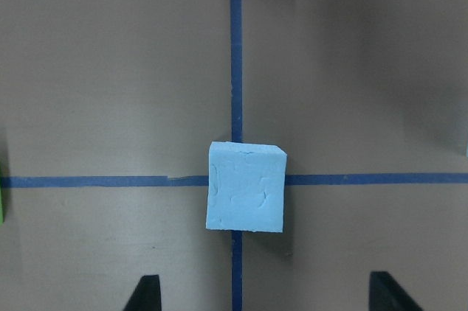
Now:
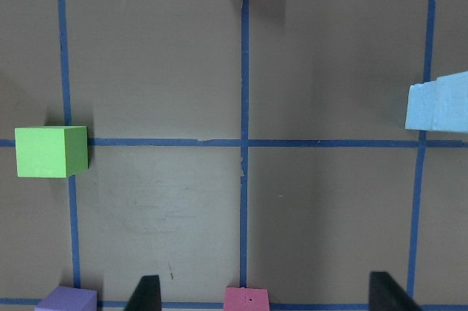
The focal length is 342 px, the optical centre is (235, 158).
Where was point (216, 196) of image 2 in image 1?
[197, 257]
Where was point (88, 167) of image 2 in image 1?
[4, 220]
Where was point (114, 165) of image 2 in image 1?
[42, 216]
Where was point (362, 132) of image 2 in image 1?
[406, 162]
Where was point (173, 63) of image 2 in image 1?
[127, 63]
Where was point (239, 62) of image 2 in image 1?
[228, 61]
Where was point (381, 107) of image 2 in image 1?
[434, 127]
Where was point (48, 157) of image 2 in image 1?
out of view
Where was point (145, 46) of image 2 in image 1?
[83, 36]
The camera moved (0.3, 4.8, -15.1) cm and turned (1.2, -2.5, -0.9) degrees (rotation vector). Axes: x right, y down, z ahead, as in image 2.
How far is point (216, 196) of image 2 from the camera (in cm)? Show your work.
In image 1: (197, 257)
Lens distortion: small
With the camera's turn undone = (197, 257) rotated by (-1.2, 2.5, 0.9) degrees = (210, 264)
Disparity in y = 264 − 196 = 68 px
Pixels from centre = 264 − 158 = 106 px
Depth = (focal length × move down − pixels from centre × move ahead) ÷ disparity = (342 × 4.8 − 106 × (-15.1)) ÷ 68 = (1641.6 − (-1600.6)) ÷ 68 = 3242.2 ÷ 68 = 47.7 cm
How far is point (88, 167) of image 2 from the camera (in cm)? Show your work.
In image 1: (4, 220)
Lens distortion: small
With the camera's turn undone = (4, 220) rotated by (-1.2, 2.5, 0.9) degrees = (23, 222)
Disparity in x = 23 − 88 = -65 px
Pixels from centre = 23 − 235 = -212 px
Depth = (focal length × move right − pixels from centre × move ahead) ÷ disparity = (342 × 0.3 − (-212) × (-15.1)) ÷ (-65) = (102.6 − 3201.2) ÷ (-65) = -3098.6 ÷ (-65) = 47.7 cm
